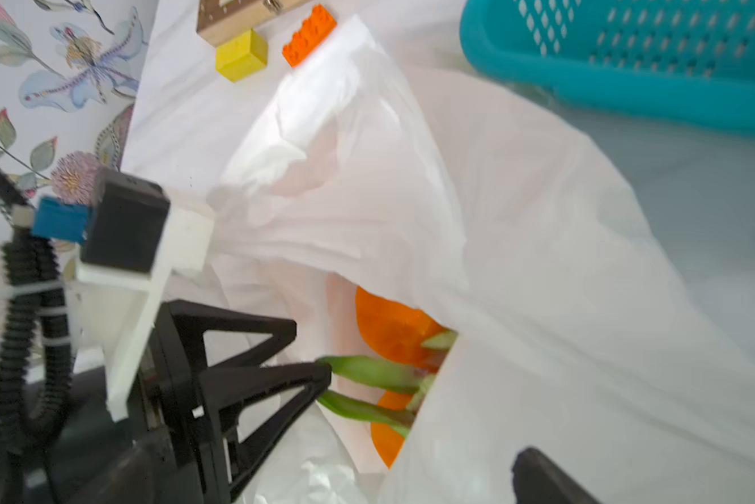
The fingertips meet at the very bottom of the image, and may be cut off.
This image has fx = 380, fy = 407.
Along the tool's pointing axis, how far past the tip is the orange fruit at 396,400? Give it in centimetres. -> 11.3
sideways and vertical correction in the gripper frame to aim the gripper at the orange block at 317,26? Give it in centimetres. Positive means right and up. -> [-0.6, 10.7]
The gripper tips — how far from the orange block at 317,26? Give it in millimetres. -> 418
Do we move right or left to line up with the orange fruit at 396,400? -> right
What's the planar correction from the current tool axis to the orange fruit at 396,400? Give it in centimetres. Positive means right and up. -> [4.6, -9.8]
